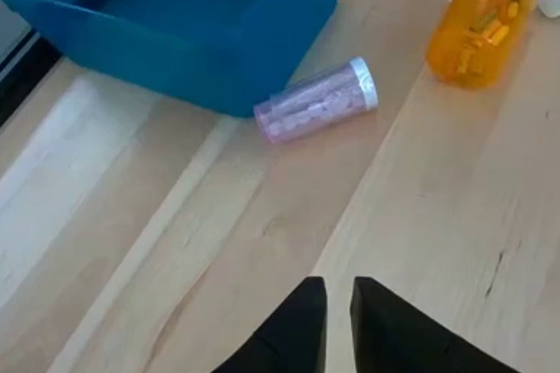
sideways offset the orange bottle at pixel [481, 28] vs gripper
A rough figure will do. Something like 8 centimeters to the right.
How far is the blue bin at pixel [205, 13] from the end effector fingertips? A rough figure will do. About 28 centimeters.
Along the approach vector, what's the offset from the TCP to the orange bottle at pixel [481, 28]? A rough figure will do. 16 centimeters or so.
